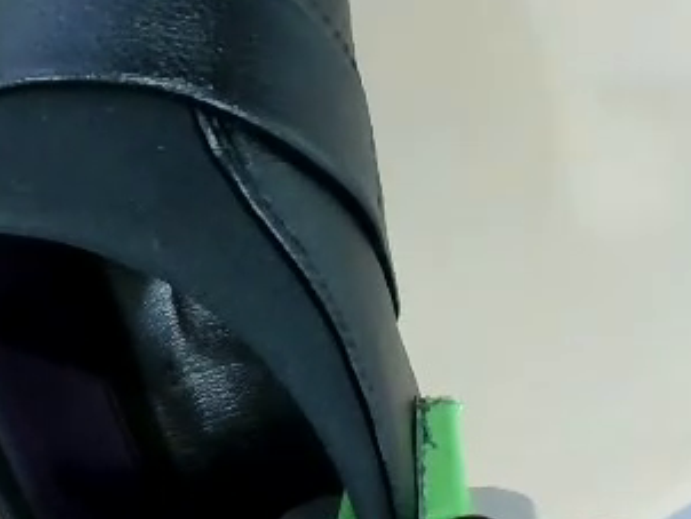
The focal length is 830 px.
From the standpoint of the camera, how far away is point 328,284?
92 mm

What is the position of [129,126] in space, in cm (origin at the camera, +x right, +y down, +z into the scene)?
(-2.3, -1.4, 8.5)

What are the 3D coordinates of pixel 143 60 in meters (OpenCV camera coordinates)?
(-0.022, -0.021, 0.087)

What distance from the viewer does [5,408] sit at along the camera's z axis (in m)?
0.114

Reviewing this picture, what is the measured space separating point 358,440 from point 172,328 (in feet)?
0.148

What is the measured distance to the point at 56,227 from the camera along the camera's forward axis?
8.3 centimetres

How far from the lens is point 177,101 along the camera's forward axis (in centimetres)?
8.7

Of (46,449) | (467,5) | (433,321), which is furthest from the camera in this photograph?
(433,321)

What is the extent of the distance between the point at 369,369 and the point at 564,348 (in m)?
0.262

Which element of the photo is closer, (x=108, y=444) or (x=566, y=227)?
(x=108, y=444)

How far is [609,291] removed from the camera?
330mm

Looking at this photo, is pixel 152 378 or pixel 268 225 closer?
pixel 268 225

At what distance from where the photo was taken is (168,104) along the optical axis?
0.087 m

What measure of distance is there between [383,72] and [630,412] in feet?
0.597

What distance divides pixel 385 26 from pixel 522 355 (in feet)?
0.485

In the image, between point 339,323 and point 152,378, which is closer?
point 339,323

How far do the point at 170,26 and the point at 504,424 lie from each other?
29.9 cm

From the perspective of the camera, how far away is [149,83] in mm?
86

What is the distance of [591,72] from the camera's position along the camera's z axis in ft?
0.992

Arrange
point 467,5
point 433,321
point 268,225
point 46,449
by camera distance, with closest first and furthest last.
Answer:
point 268,225 < point 46,449 < point 467,5 < point 433,321

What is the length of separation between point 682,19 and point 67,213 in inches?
10.79

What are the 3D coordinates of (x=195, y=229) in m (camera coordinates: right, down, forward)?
(-0.016, -0.003, 0.085)

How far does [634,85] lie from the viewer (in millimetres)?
302
